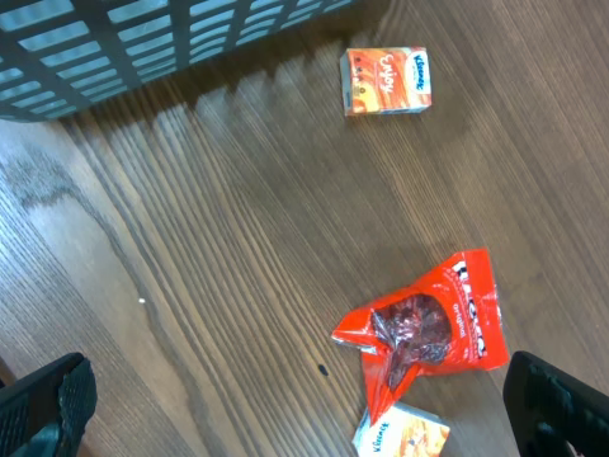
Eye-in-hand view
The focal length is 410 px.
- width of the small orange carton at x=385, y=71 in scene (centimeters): 5.3
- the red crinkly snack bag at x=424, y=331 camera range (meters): 0.342
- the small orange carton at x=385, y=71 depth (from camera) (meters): 0.346
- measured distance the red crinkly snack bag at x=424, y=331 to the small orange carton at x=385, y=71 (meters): 0.220
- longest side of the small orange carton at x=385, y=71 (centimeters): 7.6
